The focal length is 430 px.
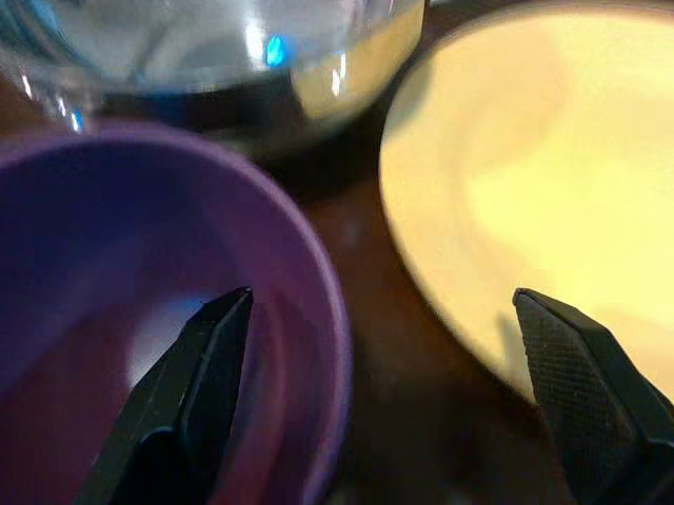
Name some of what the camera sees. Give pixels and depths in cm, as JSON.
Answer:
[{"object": "plate", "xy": [507, 189], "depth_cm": 17.9}]

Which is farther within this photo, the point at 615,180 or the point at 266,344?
the point at 615,180

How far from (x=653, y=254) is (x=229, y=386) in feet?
0.550

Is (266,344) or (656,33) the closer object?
(266,344)

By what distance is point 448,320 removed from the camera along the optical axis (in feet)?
0.456

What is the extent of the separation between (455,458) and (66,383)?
0.406 feet

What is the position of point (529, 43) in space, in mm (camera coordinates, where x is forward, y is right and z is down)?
(208, 94, -100)

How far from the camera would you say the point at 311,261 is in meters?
0.099

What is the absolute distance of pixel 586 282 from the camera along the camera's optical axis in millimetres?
159

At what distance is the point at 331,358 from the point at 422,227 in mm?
78

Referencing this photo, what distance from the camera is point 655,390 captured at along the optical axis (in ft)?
0.243

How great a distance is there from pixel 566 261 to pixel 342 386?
0.120 m

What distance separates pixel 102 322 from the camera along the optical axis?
0.462ft

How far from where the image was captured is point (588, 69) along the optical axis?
8.15 inches

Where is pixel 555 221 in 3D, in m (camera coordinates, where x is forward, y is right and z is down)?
(0.173, 0.089, -0.011)

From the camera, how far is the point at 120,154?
0.114 metres

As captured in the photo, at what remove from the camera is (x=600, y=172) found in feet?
0.612
